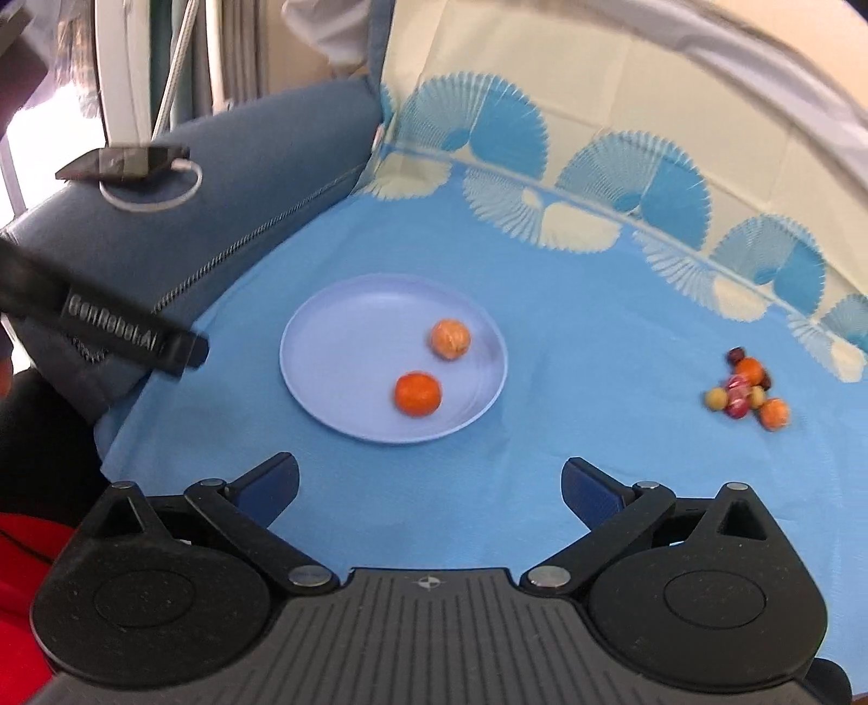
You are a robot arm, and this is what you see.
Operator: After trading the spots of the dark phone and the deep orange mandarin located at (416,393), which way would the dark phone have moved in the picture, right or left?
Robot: right
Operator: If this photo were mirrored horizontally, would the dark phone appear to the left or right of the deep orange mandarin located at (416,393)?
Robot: right
